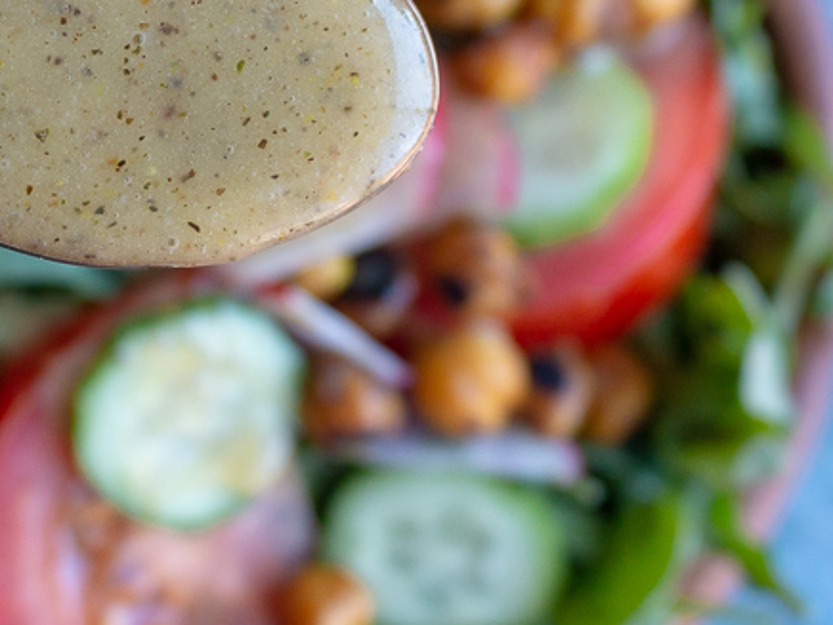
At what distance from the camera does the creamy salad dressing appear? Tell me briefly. 266 mm from the camera.
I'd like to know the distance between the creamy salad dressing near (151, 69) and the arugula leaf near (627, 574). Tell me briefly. About 132 mm apart.
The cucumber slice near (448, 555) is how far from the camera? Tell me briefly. Maybe 355 mm.
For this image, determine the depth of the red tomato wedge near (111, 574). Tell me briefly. Looks like 347 mm.
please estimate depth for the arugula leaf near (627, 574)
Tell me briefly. The depth is 345 mm.
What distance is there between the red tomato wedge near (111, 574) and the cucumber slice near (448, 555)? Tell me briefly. 53 mm
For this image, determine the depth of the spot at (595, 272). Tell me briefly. I'd say 355 mm.
